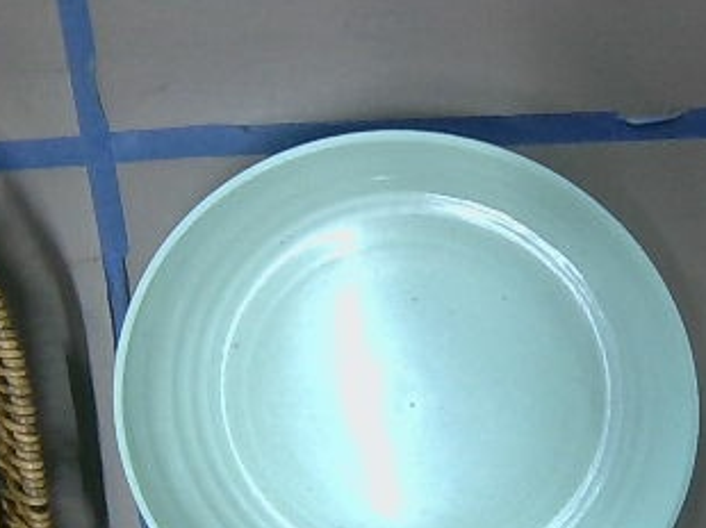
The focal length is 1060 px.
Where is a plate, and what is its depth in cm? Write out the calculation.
Pixel: (406, 385)
Opposite edges: (115, 403), (698, 403)
Apparent size = 698 - 115 = 583 px
Real size ≈ 19.7 cm
Distance = focal length × real size / apparent size = 1060 × 19.7 / 583 = 35.8 cm
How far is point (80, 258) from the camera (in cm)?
36.8
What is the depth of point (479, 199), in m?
0.344
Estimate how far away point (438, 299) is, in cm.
36.2
